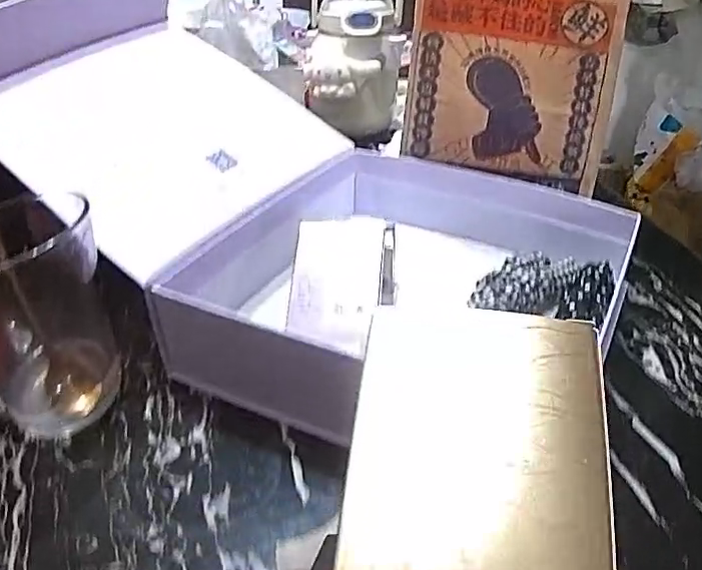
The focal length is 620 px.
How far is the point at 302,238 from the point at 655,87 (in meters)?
2.099

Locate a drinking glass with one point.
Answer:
(32, 318)

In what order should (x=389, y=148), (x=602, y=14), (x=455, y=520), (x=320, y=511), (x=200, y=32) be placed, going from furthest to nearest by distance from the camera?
(x=389, y=148), (x=200, y=32), (x=602, y=14), (x=320, y=511), (x=455, y=520)

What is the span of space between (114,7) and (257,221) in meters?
0.242

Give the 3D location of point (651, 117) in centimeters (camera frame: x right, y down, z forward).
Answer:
(107.0, -66.1, 202.9)

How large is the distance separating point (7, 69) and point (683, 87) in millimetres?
2345

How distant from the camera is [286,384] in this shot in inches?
11.57

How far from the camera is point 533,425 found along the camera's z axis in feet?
0.318

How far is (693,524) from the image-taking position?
23.8 centimetres

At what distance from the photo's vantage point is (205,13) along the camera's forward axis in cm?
57.5

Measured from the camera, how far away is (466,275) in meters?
0.417

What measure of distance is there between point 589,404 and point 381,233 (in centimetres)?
26.1

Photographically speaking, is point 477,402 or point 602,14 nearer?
point 477,402

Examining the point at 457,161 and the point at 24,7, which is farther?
the point at 457,161

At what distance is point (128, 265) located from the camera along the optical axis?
0.317 m

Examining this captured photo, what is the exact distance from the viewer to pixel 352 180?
47.9cm

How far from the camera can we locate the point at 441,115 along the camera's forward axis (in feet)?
1.471

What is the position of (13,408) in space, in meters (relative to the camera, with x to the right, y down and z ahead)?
(-0.183, 0.056, 0.290)
